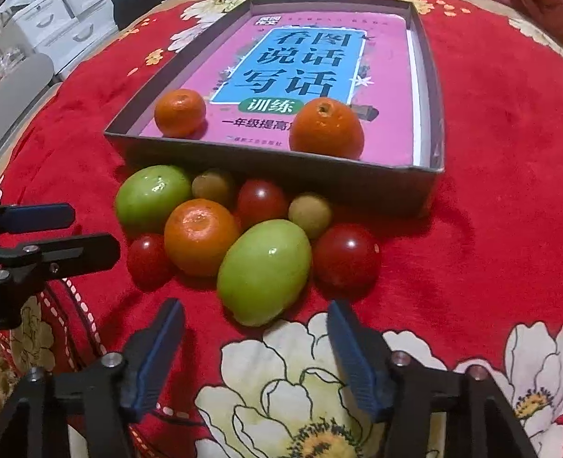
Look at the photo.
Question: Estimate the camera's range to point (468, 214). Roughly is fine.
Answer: The distance from the camera to point (468, 214) is 13 centimeters.

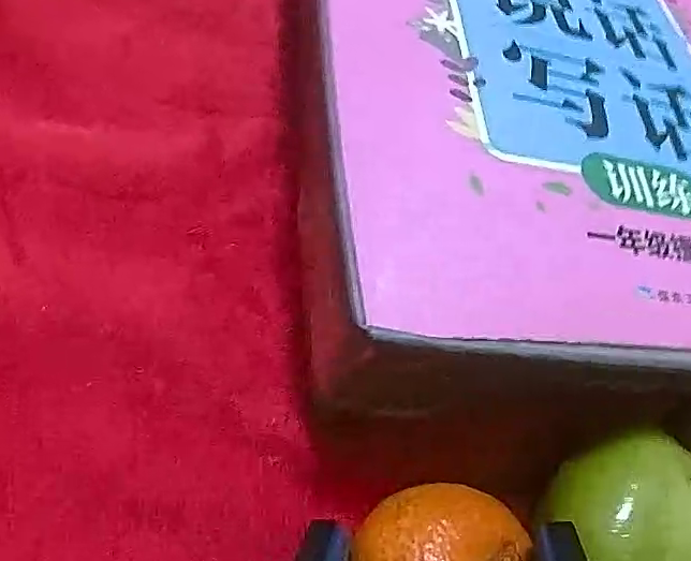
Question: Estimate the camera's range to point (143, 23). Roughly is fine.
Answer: The distance from the camera to point (143, 23) is 18 centimeters.

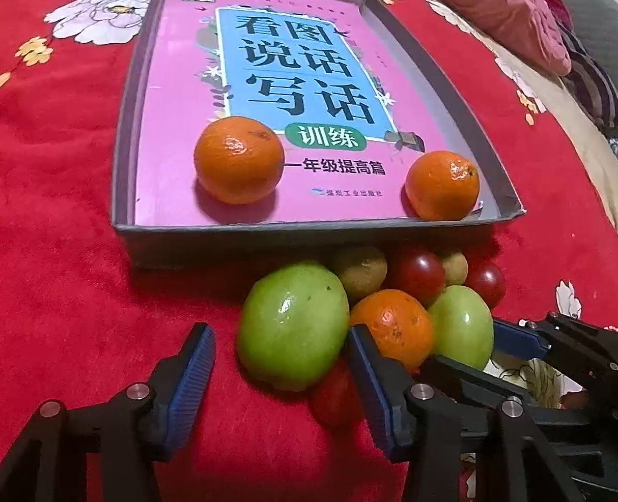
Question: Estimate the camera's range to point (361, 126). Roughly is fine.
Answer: The distance from the camera to point (361, 126) is 19 centimeters.

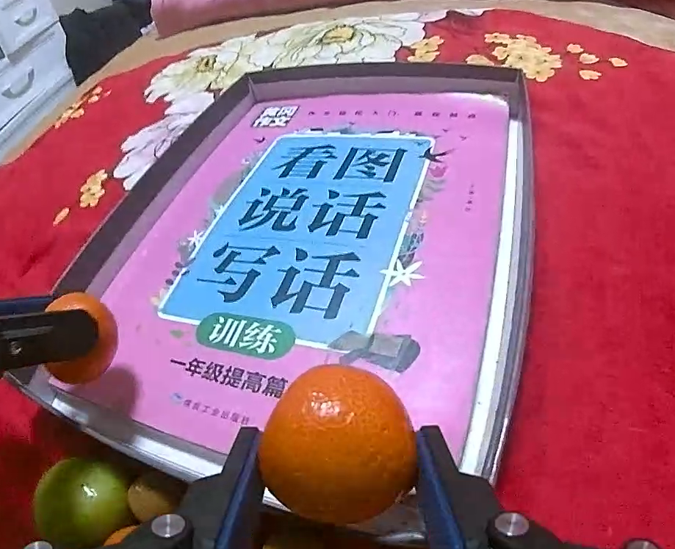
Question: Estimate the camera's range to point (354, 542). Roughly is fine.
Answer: The distance from the camera to point (354, 542) is 14 centimeters.

